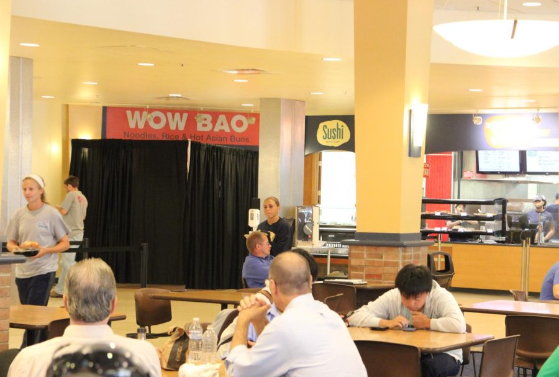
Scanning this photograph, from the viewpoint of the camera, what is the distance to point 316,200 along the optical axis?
19328 millimetres

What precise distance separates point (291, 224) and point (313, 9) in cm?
439

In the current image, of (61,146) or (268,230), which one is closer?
(268,230)

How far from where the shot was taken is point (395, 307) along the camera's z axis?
5.61 meters

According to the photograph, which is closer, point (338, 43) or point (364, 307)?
point (364, 307)

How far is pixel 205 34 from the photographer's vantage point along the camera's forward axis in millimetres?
8672

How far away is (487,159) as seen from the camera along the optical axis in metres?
16.6

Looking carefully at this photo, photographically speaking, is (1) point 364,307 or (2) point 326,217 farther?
(2) point 326,217

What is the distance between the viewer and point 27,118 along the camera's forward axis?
9.92m

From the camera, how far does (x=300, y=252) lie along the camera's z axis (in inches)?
196

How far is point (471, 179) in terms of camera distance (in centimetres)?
1811

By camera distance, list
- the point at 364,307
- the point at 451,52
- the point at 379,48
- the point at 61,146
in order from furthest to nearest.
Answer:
1. the point at 61,146
2. the point at 451,52
3. the point at 379,48
4. the point at 364,307

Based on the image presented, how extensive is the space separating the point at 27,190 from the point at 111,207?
6979 mm

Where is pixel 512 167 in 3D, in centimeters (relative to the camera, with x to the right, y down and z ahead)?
(461, -42, 1631)

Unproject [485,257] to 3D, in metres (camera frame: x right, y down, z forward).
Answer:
(3.44, 1.15, 13.74)

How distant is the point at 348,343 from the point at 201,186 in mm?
10372

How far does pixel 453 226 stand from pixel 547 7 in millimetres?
5281

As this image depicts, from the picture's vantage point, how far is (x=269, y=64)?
10.1 meters

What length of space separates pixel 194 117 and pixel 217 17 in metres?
6.56

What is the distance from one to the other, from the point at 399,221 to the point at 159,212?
253 inches

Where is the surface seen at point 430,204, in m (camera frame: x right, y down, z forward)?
(3.45, 0.37, 18.80)

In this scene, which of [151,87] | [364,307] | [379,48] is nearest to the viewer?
[364,307]

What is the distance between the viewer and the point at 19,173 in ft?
32.1
